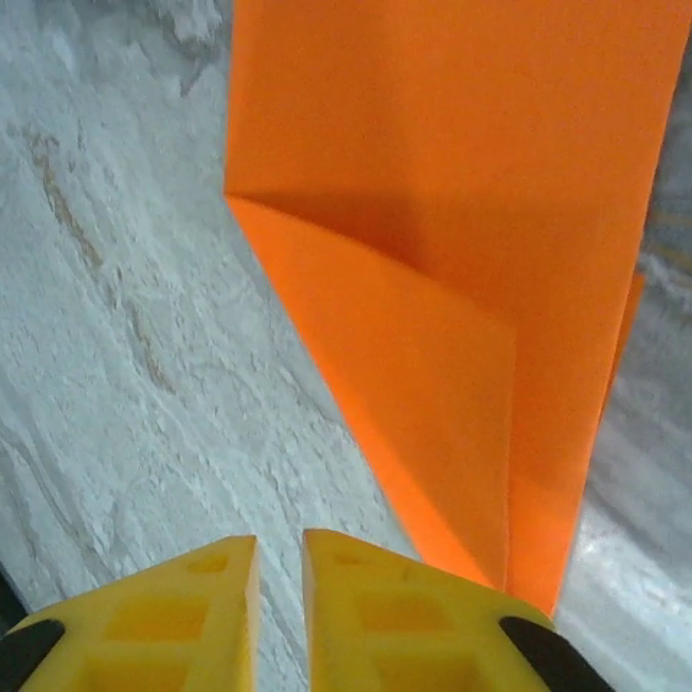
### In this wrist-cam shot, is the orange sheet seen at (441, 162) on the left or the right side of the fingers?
right

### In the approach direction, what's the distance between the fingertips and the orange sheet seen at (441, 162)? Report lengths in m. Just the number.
0.048

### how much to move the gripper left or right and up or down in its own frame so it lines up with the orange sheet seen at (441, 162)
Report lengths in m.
0.032 right / 0.057 up

